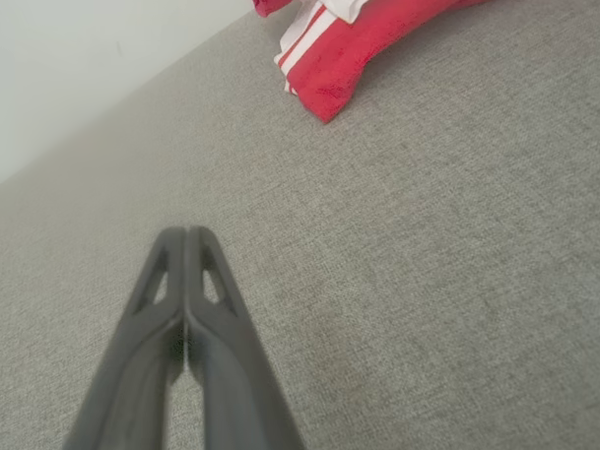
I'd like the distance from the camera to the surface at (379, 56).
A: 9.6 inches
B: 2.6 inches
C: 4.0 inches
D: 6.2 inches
A

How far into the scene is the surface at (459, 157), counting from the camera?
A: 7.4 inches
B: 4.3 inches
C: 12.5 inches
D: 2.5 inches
A

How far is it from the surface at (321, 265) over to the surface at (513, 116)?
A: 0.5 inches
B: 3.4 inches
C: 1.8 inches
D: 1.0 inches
B

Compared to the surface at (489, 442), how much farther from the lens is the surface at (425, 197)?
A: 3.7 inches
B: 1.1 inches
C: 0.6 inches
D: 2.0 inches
D

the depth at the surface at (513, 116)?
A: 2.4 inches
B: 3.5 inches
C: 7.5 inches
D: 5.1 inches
C

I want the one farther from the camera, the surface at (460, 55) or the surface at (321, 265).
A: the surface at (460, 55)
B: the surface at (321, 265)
A

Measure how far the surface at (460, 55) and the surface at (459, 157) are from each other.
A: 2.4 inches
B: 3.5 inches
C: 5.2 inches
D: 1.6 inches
A

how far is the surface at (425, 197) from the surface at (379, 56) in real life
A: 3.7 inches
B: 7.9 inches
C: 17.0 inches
A

